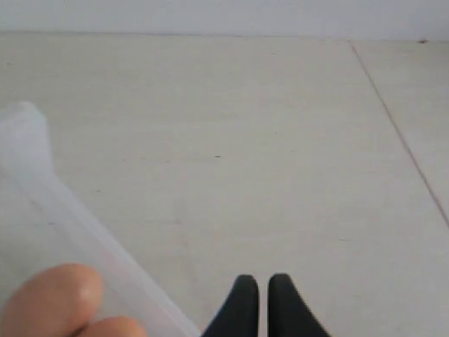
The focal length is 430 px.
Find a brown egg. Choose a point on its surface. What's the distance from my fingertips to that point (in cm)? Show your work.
Where the fingertips would meet: at (266, 303), depth ≈ 12.0 cm
Brown egg: at (55, 303), depth ≈ 22.7 cm
Forward = object depth - fingertip depth = 22.7 - 12.0 = 10.7 cm
Right of the fingertips ≈ -11.2 cm
Down from the fingertips ≈ 2.8 cm
Straight-line distance = √(forward² + right² + down²) = √(10.7² + (-11.2)² + 2.8²) = 15.7 cm
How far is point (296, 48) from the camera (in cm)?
51.2
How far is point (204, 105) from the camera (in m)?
0.416
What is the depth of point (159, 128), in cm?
38.4
